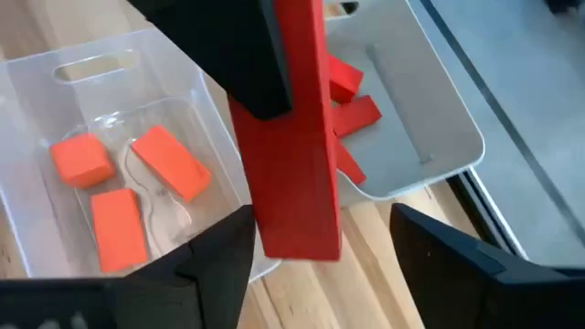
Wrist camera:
Q: A lid slides in horizontally and hides the orange-red block located at x=122, y=254 only after hiding the red block located at x=356, y=114. From which side of the image does it enter: left or right?
A: right
Q: If I want to set a napkin beside the orange-red block located at x=122, y=254 on the side away from the red block located at x=356, y=114, which side of the orange-red block located at x=122, y=254 is that in the image, right or left?
A: left
